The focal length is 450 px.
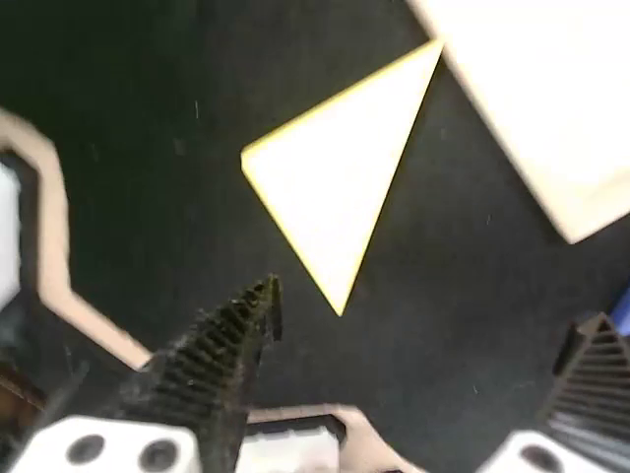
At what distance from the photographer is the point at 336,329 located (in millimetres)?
186

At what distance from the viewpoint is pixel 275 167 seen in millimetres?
152

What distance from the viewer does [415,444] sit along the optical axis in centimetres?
22.0

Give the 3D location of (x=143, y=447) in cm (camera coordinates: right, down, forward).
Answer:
(-2.7, 3.5, 7.2)

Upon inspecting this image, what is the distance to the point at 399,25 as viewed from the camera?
13.0 centimetres

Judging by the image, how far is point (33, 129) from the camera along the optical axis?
0.484ft

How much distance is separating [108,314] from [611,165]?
19.4 cm

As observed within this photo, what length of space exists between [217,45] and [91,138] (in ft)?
0.174

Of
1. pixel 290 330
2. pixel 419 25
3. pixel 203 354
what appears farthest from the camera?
pixel 290 330

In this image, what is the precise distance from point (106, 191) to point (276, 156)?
0.062m

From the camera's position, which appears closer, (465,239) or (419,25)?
(419,25)

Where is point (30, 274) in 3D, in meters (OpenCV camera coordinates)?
(-0.110, 0.017, 0.176)

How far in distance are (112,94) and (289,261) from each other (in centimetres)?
8.2

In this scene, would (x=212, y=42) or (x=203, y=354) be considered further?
(x=212, y=42)

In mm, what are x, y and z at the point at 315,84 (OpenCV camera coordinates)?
(2, -45, 138)

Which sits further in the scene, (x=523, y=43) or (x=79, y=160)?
(x=79, y=160)

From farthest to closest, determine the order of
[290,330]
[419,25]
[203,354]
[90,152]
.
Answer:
1. [290,330]
2. [90,152]
3. [419,25]
4. [203,354]

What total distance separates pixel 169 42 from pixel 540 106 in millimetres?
115

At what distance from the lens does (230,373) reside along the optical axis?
0.308 feet

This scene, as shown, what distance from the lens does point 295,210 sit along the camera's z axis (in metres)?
0.159

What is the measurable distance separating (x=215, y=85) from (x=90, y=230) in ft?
0.240

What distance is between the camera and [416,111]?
141 millimetres

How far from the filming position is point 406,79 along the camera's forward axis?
5.33 inches
